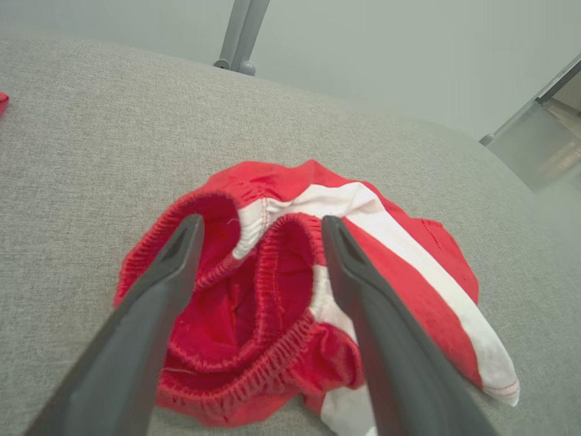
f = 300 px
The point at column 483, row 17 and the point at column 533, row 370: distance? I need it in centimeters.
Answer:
roughly 81.3 cm
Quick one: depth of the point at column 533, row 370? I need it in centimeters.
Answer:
roughly 25.4 cm
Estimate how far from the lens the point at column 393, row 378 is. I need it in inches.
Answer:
roughly 2.5 in
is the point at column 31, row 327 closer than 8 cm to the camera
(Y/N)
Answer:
N
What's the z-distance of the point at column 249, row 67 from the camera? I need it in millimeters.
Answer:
roughly 624 mm
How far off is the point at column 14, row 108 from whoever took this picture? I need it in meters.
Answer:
roughly 0.163 m
